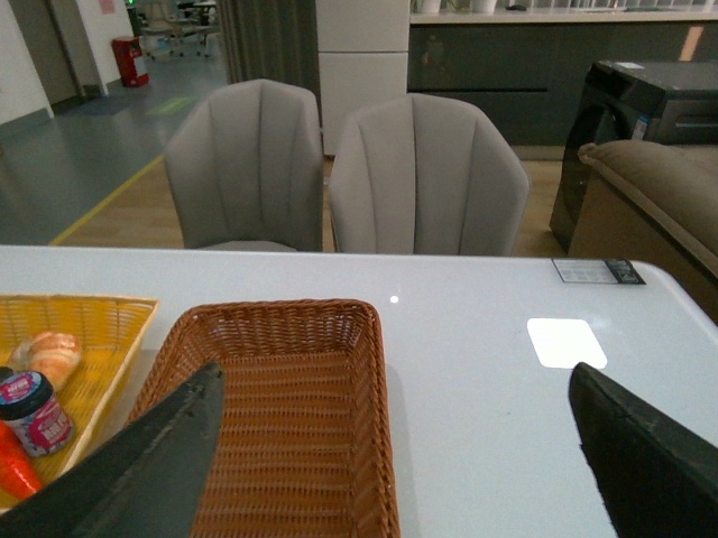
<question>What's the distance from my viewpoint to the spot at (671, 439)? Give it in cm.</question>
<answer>7.3 cm.</answer>
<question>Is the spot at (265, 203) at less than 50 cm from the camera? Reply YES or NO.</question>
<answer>NO.</answer>
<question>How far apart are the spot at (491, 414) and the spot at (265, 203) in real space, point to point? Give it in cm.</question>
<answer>96.5 cm.</answer>
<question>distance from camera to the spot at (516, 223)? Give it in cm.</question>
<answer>105.4 cm.</answer>
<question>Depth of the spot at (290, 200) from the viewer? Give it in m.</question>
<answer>1.243 m.</answer>
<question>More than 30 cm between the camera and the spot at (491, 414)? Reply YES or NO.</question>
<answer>YES.</answer>
